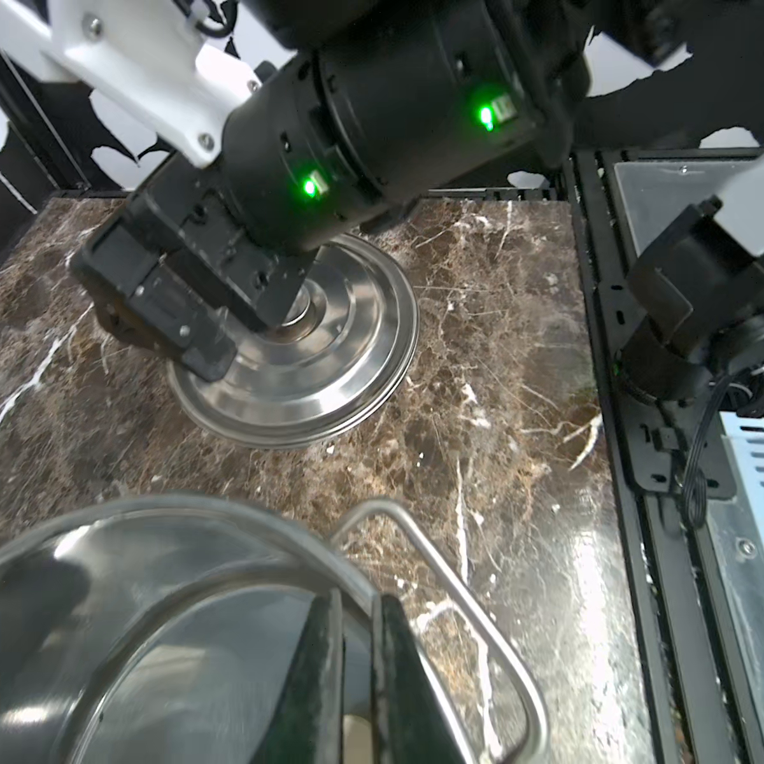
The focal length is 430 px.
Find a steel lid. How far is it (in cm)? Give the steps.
Location: (314, 372)
Edge pixels: (214, 432), (408, 283)
Size in the image = sqrt((408 - 214)^2 + (432 - 283)^2) = 245 px
True size ≈ 24.3 cm
Distance from the camera = focal length * true size / size in the image = 430 * 24.3 / 245 = 42.6 cm
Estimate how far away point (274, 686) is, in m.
0.242
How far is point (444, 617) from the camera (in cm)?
30.2
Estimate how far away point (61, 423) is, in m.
0.421
